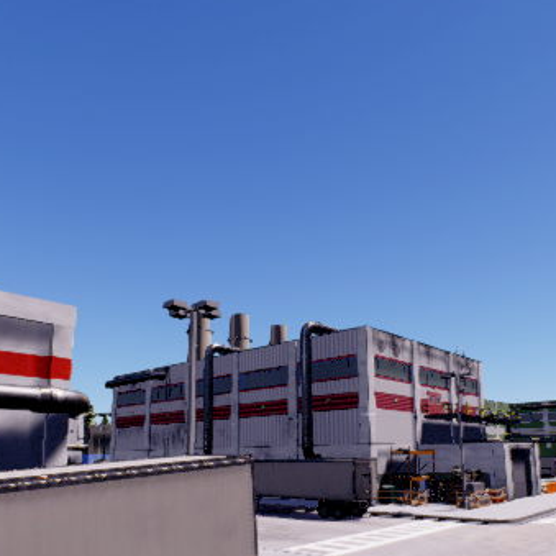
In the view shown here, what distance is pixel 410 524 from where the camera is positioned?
2994 centimetres

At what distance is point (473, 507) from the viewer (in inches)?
1411

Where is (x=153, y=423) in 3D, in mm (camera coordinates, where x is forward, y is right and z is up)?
(62664, -15315, -18457)

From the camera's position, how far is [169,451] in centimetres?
5924

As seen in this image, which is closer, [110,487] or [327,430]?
[110,487]

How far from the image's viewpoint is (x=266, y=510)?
127 ft

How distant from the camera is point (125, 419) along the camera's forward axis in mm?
67068

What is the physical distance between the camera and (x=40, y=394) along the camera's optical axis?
21202 mm

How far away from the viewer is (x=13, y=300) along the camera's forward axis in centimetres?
2279

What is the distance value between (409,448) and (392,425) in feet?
9.92

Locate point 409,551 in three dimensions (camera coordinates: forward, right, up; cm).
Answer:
(2112, 578, -1214)

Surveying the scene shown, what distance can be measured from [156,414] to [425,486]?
3339cm

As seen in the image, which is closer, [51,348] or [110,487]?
[110,487]

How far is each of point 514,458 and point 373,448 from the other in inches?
537

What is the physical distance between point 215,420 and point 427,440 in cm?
2226

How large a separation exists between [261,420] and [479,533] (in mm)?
27719

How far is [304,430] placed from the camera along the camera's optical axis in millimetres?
44213

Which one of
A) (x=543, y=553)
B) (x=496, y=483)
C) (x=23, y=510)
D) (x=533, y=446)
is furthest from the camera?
(x=533, y=446)

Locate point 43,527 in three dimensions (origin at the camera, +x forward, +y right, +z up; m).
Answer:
(7.99, -3.80, -4.08)

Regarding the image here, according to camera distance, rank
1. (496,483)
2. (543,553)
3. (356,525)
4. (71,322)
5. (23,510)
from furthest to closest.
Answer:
(496,483), (356,525), (71,322), (543,553), (23,510)

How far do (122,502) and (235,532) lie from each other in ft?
9.54

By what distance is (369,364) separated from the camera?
43.8 metres

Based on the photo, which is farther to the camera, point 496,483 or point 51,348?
point 496,483
